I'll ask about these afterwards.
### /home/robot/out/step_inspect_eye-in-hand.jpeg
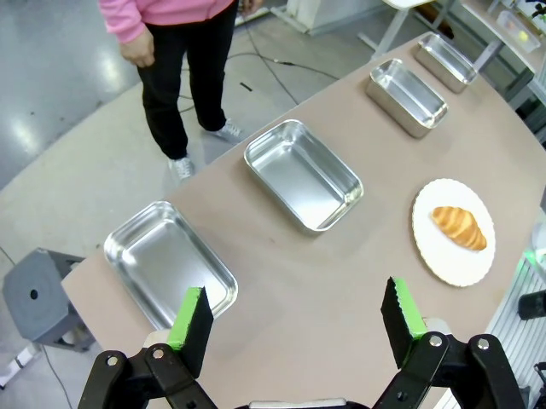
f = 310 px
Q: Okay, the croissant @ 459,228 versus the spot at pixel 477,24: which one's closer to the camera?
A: Closer: the croissant @ 459,228
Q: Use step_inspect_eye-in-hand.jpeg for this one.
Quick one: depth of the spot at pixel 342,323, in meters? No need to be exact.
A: Depth: 0.5 metres.
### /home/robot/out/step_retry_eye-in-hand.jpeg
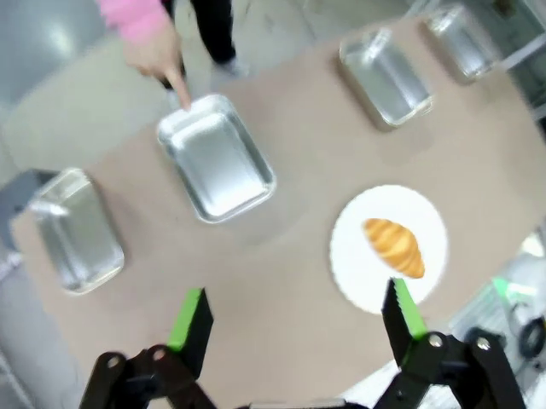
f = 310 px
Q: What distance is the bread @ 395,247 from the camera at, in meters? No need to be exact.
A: About 0.5 metres from the camera.
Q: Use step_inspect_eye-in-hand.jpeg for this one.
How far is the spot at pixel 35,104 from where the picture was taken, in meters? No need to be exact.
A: I'd say 1.5 metres.
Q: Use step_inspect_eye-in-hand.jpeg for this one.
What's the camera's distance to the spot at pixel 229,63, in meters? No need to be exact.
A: Close to 1.8 metres.
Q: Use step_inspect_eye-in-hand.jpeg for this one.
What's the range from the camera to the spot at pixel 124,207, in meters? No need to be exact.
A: 1.4 metres.
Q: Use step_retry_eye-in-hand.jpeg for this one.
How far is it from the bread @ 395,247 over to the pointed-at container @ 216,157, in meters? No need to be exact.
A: Best guess: 0.3 metres.
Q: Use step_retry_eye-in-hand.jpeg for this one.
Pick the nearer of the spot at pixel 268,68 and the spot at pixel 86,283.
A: The spot at pixel 86,283 is the nearer one.
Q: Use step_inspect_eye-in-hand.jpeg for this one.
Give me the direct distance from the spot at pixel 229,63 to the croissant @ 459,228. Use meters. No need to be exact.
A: About 1.7 metres.
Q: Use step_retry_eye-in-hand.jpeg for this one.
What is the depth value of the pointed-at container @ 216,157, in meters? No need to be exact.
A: Approximately 0.5 metres.
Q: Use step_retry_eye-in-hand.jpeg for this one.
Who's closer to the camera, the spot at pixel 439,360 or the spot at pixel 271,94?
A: The spot at pixel 439,360 is nearer the lens.
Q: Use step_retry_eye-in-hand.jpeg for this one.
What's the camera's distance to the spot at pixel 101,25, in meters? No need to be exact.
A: Around 1.4 metres.
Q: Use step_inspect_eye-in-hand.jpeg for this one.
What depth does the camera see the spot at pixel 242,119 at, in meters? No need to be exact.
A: The camera is 1.7 metres from the spot at pixel 242,119.
